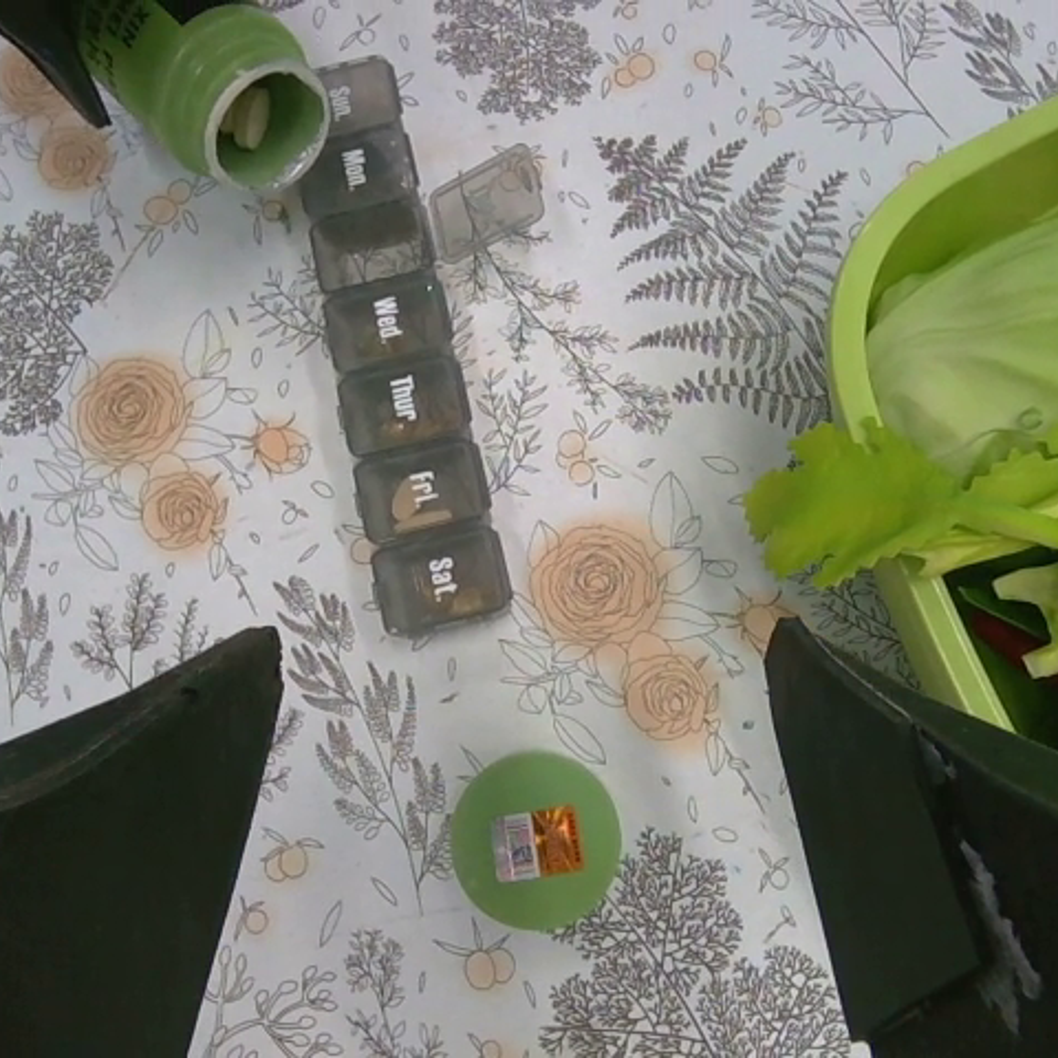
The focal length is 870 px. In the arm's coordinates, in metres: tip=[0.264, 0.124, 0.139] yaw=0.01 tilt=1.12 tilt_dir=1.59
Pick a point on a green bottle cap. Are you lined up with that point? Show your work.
Green bottle cap: pixel (534, 821)
Spot straight below the gripper: (539, 697)
Gap right in the picture ≈ -0.001 m
Gap up in the picture ≈ -0.036 m
Picture right, in the arm's axes = (cos(yaw), sin(yaw)) = (cos(0.01), sin(0.01)) = (1.000, 0.010)
Picture up, in the arm's axes = (-sin(yaw), cos(yaw)) = (-0.010, 1.000)
Move = gap right × picture right + gap up × picture up = -0.001 × (1.000, 0.010) + (-0.036) × (-0.010, 1.000) = (-0.001, -0.036) m
Target = tip + move = (0.264, 0.124) + (-0.001, -0.036) = (0.263, 0.088) m
Length of the move = √((-0.001)² + (-0.036)²) = 0.036 m
Lined up (within 0.02 m)? 0.036 ≥ 0.02, so no
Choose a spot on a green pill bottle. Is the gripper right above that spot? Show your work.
Green pill bottle: pixel (225, 89)
Spot straight below the gripper: (539, 697)
Gap right in the picture ≈ -0.079 m
Gap up in the picture ≈ 0.152 m
Picture right, in the arm's axes = (cos(yaw), sin(yaw)) = (cos(0.01), sin(0.01)) = (1.000, 0.010)
Picture up, in the arm's axes = (-sin(yaw), cos(yaw)) = (-0.010, 1.000)
Move = gap right × picture right + gap up × picture up = -0.079 × (1.000, 0.010) + 0.152 × (-0.010, 1.000) = (-0.081, 0.151) m
Target = tip + move = (0.264, 0.124) + (-0.081, 0.151) = (0.183, 0.275) m
Length of the move = √((-0.081)² + 0.151²) = 0.171 m
Lined up (within 0.02 m)? 0.171 ≥ 0.02, so no
